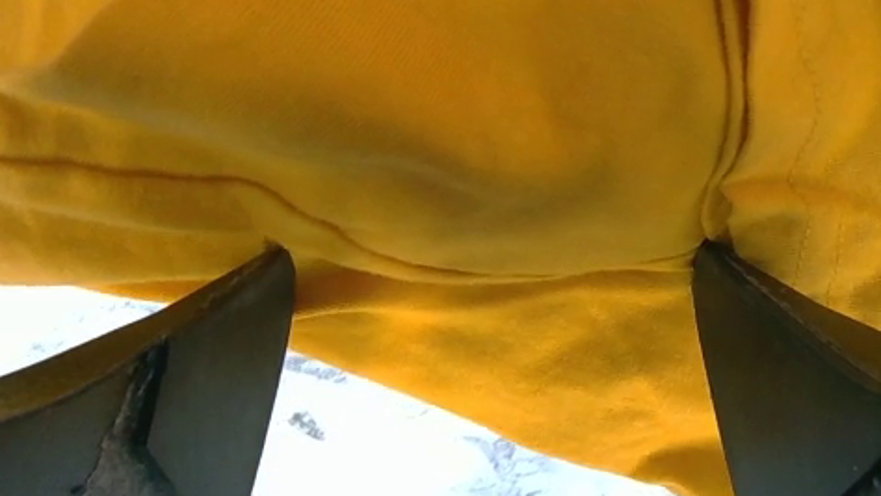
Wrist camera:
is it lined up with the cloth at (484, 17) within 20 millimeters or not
no
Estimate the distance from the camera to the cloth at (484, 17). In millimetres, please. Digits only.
120
